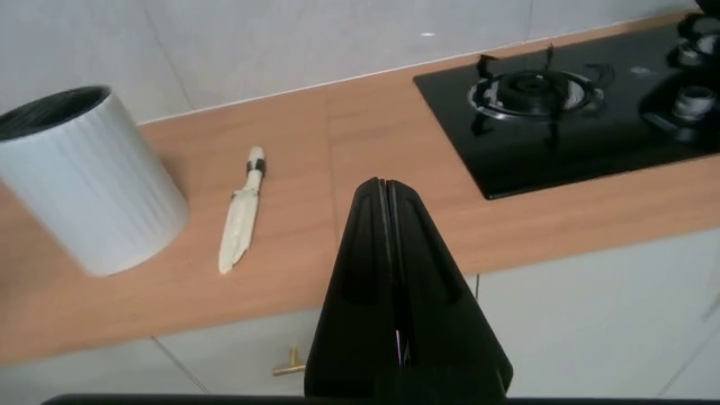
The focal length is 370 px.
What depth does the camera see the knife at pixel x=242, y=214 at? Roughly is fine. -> 0.48 m
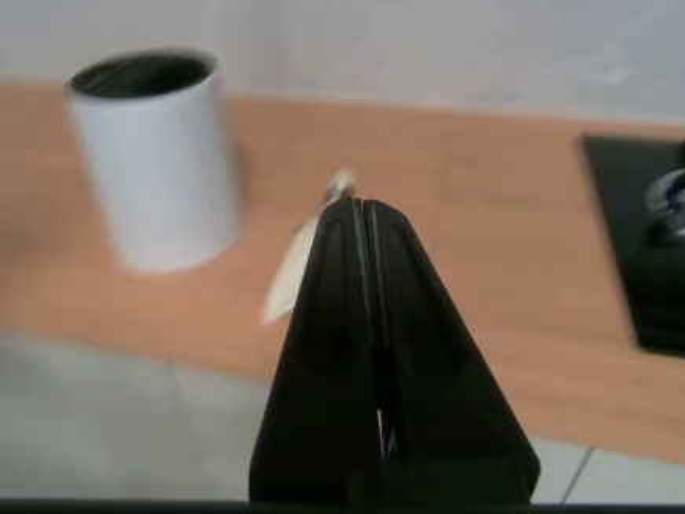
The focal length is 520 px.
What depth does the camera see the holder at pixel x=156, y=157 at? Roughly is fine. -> 0.46 m
